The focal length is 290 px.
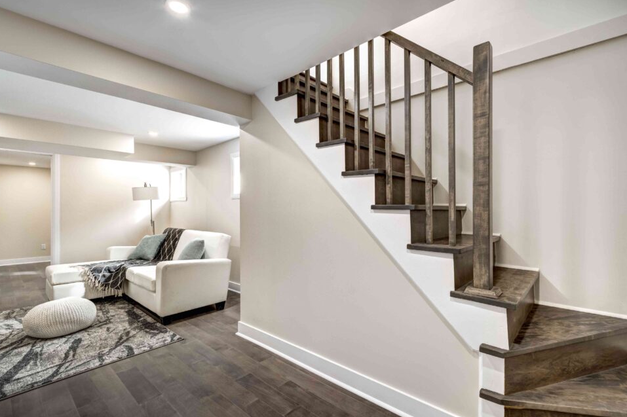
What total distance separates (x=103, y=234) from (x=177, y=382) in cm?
468

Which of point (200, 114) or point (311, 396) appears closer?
point (311, 396)

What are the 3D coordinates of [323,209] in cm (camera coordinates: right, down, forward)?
(8, 1, 211)

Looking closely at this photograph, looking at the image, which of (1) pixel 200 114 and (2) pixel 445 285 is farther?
(1) pixel 200 114

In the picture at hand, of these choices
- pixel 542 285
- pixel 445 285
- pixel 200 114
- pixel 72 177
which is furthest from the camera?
pixel 72 177

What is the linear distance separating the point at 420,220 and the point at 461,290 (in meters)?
0.44

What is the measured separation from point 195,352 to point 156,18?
243 centimetres

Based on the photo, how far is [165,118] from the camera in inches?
146

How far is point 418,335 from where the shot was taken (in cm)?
164

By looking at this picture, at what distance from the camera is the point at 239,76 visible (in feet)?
7.48

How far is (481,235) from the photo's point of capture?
133 centimetres

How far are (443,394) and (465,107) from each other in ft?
6.06

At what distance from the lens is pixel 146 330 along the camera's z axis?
2.96 metres

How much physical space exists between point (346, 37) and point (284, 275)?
1769 mm

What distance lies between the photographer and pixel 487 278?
135 cm

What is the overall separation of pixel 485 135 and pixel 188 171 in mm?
5610

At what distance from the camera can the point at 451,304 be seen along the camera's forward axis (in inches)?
57.4

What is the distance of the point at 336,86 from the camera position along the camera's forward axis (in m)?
2.94

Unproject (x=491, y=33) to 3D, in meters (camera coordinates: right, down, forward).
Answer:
(1.25, -1.23, 2.04)

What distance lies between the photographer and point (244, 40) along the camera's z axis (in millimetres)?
1786

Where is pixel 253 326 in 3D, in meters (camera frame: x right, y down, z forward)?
(-0.56, 1.09, 2.70)

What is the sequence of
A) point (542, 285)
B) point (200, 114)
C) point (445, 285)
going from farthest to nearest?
point (200, 114) → point (542, 285) → point (445, 285)

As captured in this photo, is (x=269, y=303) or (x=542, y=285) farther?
(x=269, y=303)
